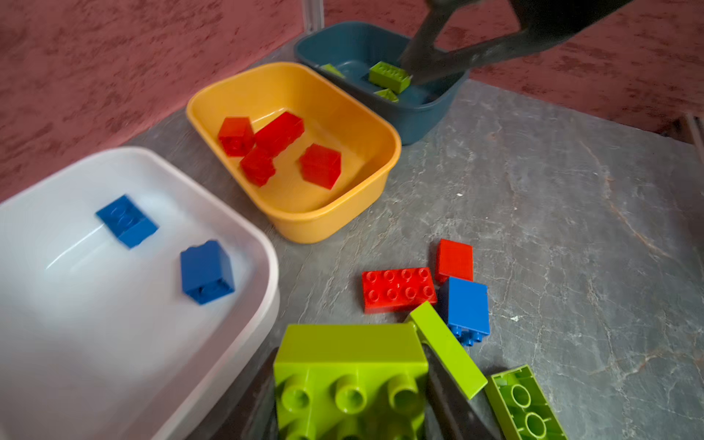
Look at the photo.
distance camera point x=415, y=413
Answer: I'd say 8 centimeters.
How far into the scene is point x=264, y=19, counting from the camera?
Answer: Approximately 50 centimeters.
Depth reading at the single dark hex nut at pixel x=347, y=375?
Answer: I can't tell, because I don't see any single dark hex nut.
